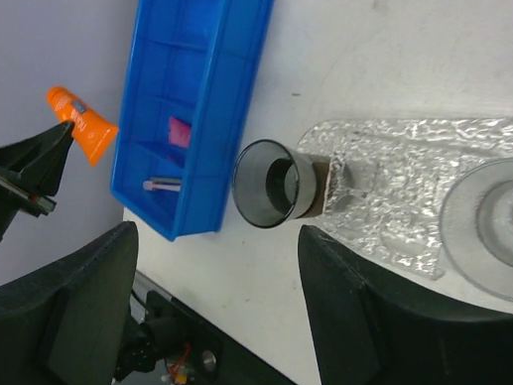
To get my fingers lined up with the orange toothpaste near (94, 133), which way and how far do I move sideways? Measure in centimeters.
left: 12.3
